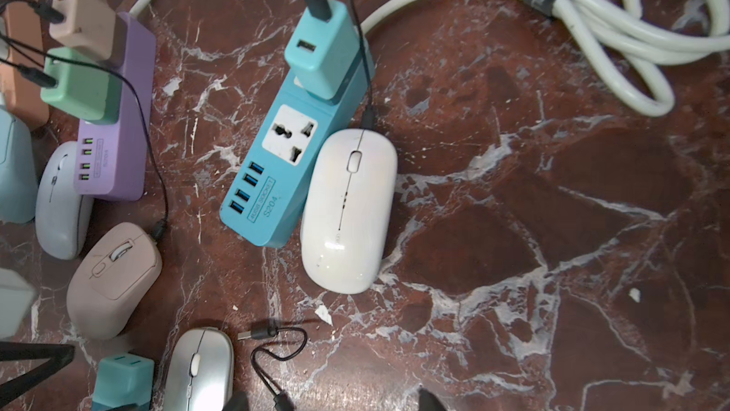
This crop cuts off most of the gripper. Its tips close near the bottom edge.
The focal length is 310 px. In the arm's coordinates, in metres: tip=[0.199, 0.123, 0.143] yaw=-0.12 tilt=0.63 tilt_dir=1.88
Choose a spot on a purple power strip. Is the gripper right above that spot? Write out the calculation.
Purple power strip: at (109, 163)
Where the gripper would land: (387, 322)
Offset right in the image ≈ -0.237 m
Offset up in the image ≈ 0.121 m
Image right, in the arm's axes = (cos(yaw), sin(yaw)) = (cos(-0.12), sin(-0.12)) = (0.993, -0.120)
Image up, in the arm's axes = (-sin(yaw), cos(yaw)) = (0.120, 0.993)
Move = offset right × image right + offset up × image up = -0.237 × (0.993, -0.120) + 0.121 × (0.120, 0.993) = (-0.221, 0.149) m
Target = tip + move = (0.199, 0.123) + (-0.221, 0.149) = (-0.022, 0.272) m
Length of the move = √((-0.221)² + 0.149²) = 0.267 m
Lined up (within 0.02 m)? 0.267 ≥ 0.02, so no
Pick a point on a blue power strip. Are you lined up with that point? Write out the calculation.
Blue power strip: at (263, 205)
Where the gripper would land: (387, 322)
Offset right in the image ≈ -0.086 m
Offset up in the image ≈ 0.079 m
Image right, in the arm's axes = (cos(yaw), sin(yaw)) = (cos(-0.12), sin(-0.12)) = (0.993, -0.120)
Image up, in the arm's axes = (-sin(yaw), cos(yaw)) = (0.120, 0.993)
Move = offset right × image right + offset up × image up = -0.086 × (0.993, -0.120) + 0.079 × (0.120, 0.993) = (-0.076, 0.089) m
Target = tip + move = (0.199, 0.123) + (-0.076, 0.089) = (0.123, 0.212) m
Length of the move = √((-0.076)² + 0.089²) = 0.117 m
Lined up (within 0.02 m)? 0.117 ≥ 0.02, so no
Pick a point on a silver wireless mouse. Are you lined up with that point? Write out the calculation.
Silver wireless mouse: at (201, 362)
Where the gripper would land: (387, 322)
Offset right in the image ≈ -0.143 m
Offset up in the image ≈ -0.033 m
Image right, in the arm's axes = (cos(yaw), sin(yaw)) = (cos(-0.12), sin(-0.12)) = (0.993, -0.120)
Image up, in the arm's axes = (-sin(yaw), cos(yaw)) = (0.120, 0.993)
Move = offset right × image right + offset up × image up = -0.143 × (0.993, -0.120) + (-0.033) × (0.120, 0.993) = (-0.146, -0.016) m
Target = tip + move = (0.199, 0.123) + (-0.146, -0.016) = (0.053, 0.107) m
Length of the move = √((-0.146)² + (-0.016)²) = 0.147 m
Lined up (within 0.02 m)? 0.147 ≥ 0.02, so no
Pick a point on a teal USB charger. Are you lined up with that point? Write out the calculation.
Teal USB charger: at (324, 43)
Where the gripper would land: (387, 322)
Offset right in the image ≈ -0.024 m
Offset up in the image ≈ 0.156 m
Image right, in the arm's axes = (cos(yaw), sin(yaw)) = (cos(-0.12), sin(-0.12)) = (0.993, -0.120)
Image up, in the arm's axes = (-sin(yaw), cos(yaw)) = (0.120, 0.993)
Move = offset right × image right + offset up × image up = -0.024 × (0.993, -0.120) + 0.156 × (0.120, 0.993) = (-0.005, 0.158) m
Target = tip + move = (0.199, 0.123) + (-0.005, 0.158) = (0.194, 0.281) m
Length of the move = √((-0.005)² + 0.158²) = 0.158 m
Lined up (within 0.02 m)? 0.158 ≥ 0.02, so no
